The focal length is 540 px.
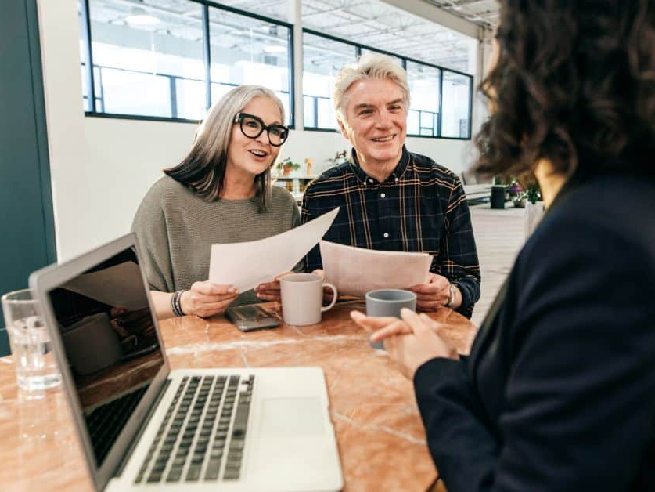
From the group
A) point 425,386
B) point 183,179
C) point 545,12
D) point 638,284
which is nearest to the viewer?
point 638,284

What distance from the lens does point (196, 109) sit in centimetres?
727

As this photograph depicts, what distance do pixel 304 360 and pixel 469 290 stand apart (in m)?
0.73

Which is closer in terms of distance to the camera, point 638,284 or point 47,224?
point 638,284

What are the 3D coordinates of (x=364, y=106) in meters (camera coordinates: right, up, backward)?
(0.13, 0.48, -1.85)

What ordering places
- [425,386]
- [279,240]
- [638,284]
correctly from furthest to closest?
[279,240], [425,386], [638,284]

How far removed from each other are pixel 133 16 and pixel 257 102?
8.71 metres

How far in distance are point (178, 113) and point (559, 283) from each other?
7.09 m

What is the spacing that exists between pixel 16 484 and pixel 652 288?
2.48 feet

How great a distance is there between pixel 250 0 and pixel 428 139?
4521mm

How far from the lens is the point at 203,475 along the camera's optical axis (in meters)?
0.66

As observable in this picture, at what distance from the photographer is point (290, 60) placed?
813 centimetres

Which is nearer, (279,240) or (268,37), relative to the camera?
(279,240)

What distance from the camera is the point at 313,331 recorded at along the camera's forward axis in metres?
1.29

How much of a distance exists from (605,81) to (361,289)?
94 centimetres

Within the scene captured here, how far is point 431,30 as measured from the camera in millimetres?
12209

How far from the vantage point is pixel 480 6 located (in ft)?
35.3

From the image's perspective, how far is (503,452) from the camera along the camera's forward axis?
0.53 metres

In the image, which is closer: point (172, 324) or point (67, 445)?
point (67, 445)

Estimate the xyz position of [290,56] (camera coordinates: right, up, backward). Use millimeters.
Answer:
(-546, 2853, -8115)

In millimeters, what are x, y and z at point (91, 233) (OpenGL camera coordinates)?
(-1537, 84, -3584)

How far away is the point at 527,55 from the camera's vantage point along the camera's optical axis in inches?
21.1

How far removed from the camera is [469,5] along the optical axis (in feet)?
34.9
